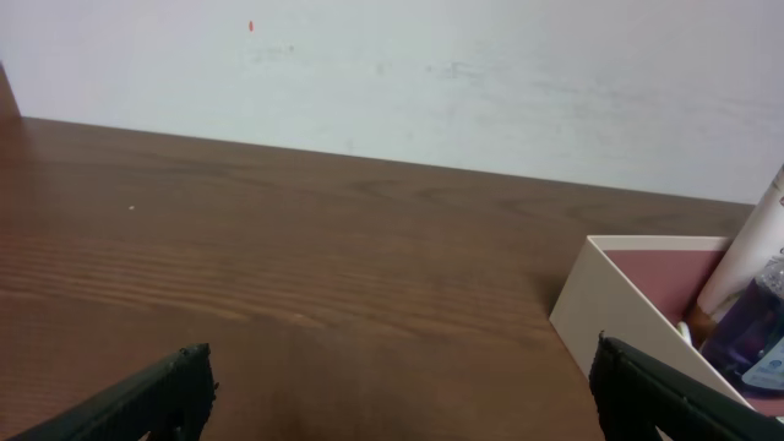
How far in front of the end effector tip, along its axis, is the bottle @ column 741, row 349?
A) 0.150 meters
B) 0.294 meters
A)

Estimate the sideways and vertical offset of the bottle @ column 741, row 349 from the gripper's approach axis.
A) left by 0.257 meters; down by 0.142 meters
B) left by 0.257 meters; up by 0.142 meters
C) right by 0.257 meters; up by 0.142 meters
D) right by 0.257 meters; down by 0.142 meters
D)

